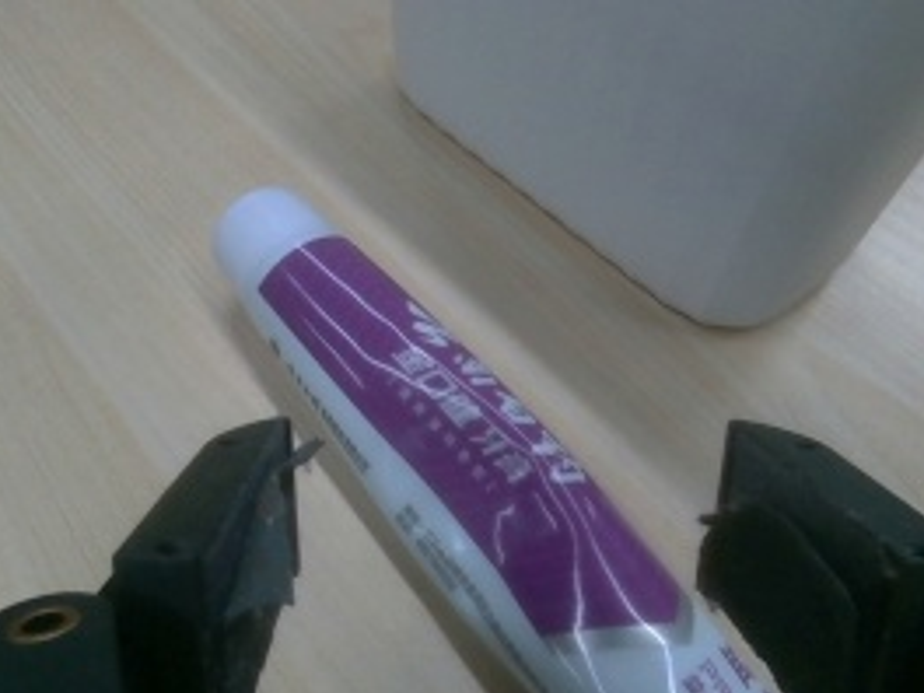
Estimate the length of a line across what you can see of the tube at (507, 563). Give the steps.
Real size ≈ 3.6 cm
Opposite edges: (455, 609), (597, 485)
Apparent size = √((597 − 455)² + (609 − 485)²) = 189 px
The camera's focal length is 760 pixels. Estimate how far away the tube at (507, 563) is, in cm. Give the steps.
Distance from the camera = focal length × real size / apparent size = 760 × 3.6 / 189 = 14.5 cm
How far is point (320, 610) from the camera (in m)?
0.158
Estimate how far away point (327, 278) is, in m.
0.166
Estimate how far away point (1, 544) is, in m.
0.162
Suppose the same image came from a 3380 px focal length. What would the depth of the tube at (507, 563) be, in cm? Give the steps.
Distance from the camera = focal length × real size / apparent size = 3380 × 3.6 / 189 = 64.4 cm
